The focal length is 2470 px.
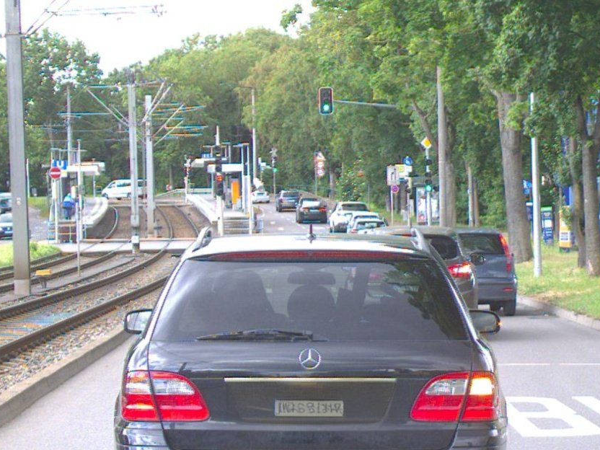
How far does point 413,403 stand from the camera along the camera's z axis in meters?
10.3

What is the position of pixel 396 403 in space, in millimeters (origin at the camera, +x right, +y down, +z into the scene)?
(407, 746, 10370)

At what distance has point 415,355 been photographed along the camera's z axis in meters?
10.3

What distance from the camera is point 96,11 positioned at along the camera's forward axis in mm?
51622

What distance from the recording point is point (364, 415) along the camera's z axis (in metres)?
10.3

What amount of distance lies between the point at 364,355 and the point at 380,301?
269 mm

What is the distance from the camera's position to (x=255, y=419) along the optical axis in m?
10.2

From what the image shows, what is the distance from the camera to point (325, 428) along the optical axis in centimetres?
1030

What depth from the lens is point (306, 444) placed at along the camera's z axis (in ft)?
33.6

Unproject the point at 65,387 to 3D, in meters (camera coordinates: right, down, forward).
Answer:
(-2.08, 1.43, 21.88)

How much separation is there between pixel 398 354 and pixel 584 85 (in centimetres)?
3584

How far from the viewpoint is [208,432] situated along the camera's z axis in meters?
10.2

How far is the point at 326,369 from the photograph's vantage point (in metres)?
10.2

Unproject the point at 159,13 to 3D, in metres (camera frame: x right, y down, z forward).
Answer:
(-2.97, -4.45, 52.38)
